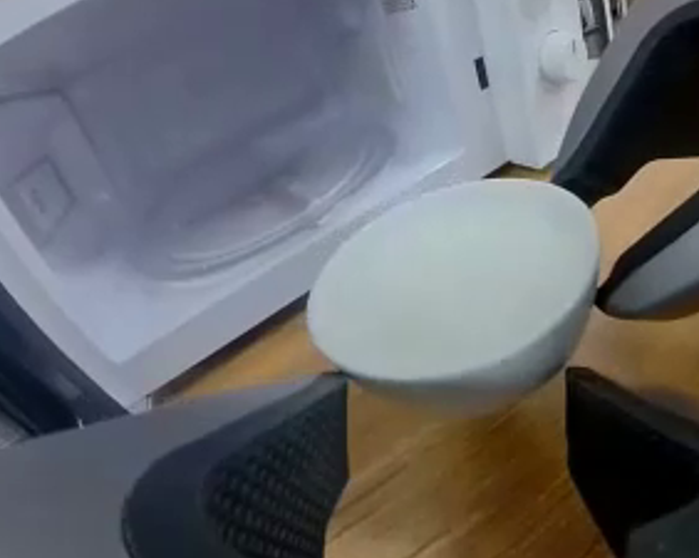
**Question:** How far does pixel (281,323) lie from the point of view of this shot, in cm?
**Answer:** 27.4 cm, roughly.

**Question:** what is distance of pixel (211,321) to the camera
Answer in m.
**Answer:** It's about 0.244 m away.

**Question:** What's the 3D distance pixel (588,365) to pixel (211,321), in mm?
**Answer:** Just about 216 mm.

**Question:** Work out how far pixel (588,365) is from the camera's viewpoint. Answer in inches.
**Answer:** Roughly 6.1 in from the viewpoint.

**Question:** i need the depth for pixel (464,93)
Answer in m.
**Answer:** Roughly 0.238 m from the viewpoint.

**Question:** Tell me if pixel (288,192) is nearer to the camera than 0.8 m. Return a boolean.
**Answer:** true

